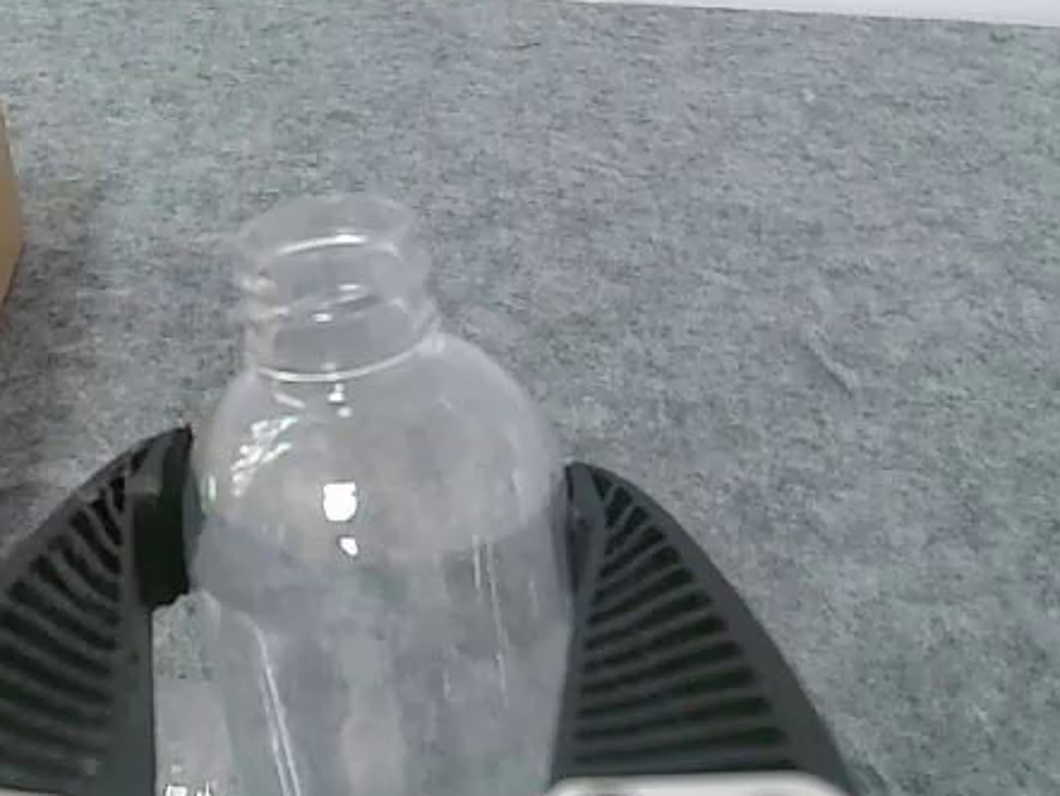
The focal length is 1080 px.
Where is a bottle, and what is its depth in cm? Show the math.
Position in the image: (382, 543)
Edge pixels: (200, 513), (562, 513)
Size in the image = 562 - 200 = 362 px
Real size ≈ 4.1 cm
Depth = focal length * real size / size in the image = 1080 * 4.1 / 362 = 12.2 cm
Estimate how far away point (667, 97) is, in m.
0.422
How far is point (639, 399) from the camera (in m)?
0.310
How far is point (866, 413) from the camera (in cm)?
31.2
